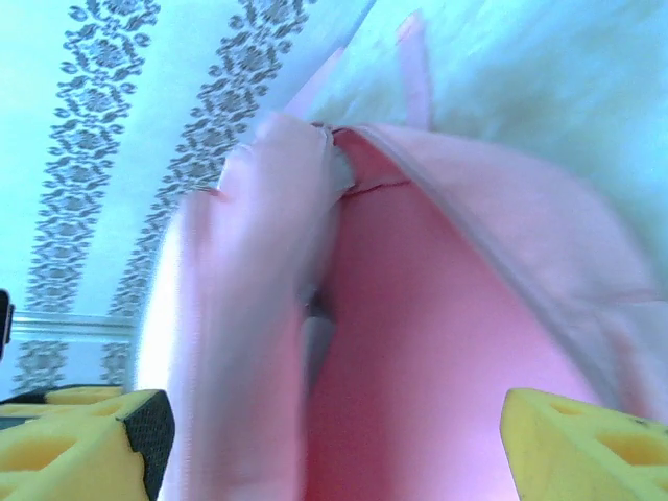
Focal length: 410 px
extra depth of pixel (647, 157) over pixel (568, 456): 12.2cm
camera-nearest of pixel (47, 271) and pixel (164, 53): pixel (164, 53)
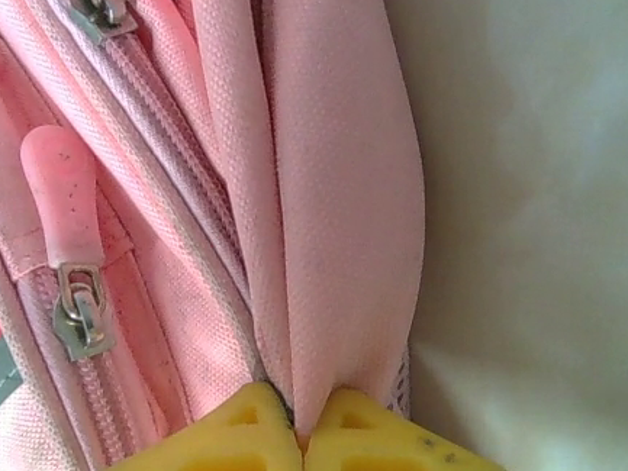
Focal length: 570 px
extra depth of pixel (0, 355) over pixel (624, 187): 5.2cm
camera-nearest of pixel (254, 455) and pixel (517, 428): pixel (254, 455)
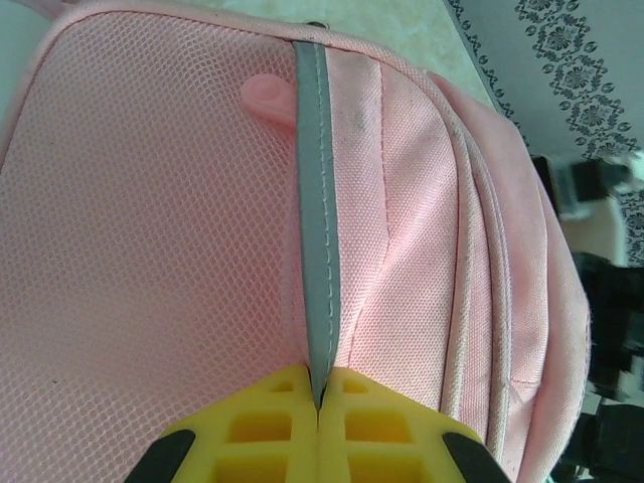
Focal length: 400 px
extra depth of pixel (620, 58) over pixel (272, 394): 43.1cm
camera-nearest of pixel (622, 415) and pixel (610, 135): pixel (622, 415)
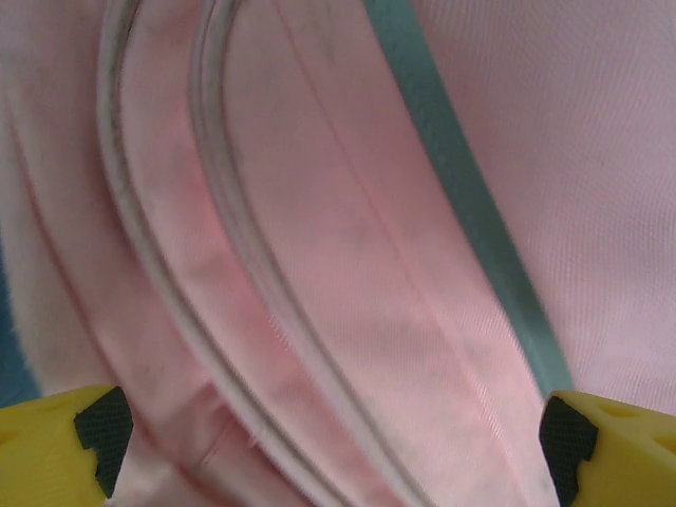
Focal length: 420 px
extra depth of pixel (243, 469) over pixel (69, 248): 2.0cm
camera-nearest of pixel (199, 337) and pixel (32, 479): pixel (32, 479)
